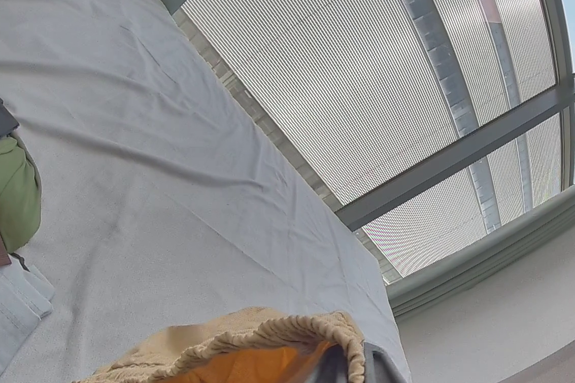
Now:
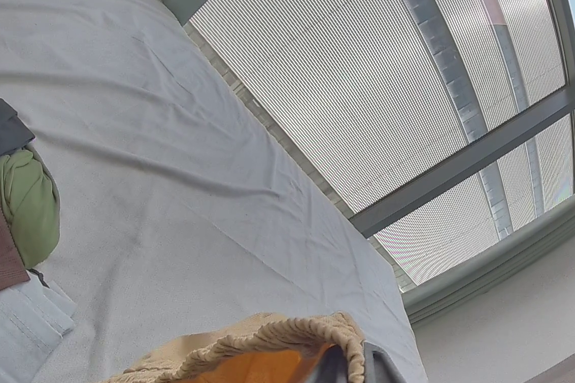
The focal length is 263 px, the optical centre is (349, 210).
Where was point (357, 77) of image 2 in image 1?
[347, 70]
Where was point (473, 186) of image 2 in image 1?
[463, 181]
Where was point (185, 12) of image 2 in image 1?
[175, 1]
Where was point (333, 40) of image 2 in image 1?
[325, 32]
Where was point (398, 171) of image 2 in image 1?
[387, 165]
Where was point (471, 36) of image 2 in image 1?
[465, 34]
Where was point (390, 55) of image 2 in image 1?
[381, 48]
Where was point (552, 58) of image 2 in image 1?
[545, 58]
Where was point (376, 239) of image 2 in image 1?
[364, 232]
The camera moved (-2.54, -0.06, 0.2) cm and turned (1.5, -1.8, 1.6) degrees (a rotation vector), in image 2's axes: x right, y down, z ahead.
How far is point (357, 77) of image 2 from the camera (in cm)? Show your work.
Match in image 1: (347, 70)
Lens distortion: too large to triangulate
Estimated depth ≈ 112.2 cm
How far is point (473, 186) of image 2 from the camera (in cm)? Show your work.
Match in image 1: (463, 181)
Lens distortion: too large to triangulate
Estimated depth ≈ 149.5 cm
